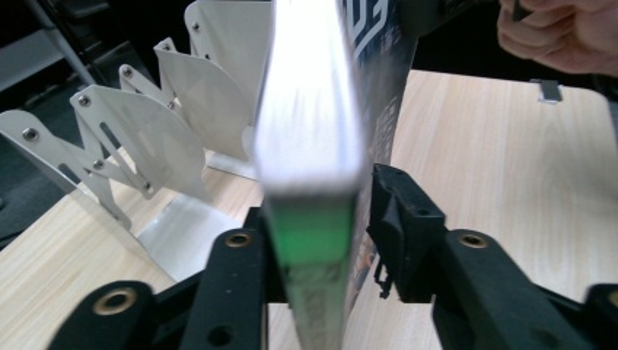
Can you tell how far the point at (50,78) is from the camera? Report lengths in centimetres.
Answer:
215.4 cm
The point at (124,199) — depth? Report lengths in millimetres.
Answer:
390 mm
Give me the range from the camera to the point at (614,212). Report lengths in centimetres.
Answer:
30.1 cm
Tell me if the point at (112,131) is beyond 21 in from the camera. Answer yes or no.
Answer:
no
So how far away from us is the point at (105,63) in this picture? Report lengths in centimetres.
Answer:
230.4 cm
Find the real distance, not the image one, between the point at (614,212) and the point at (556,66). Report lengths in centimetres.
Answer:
17.7 cm
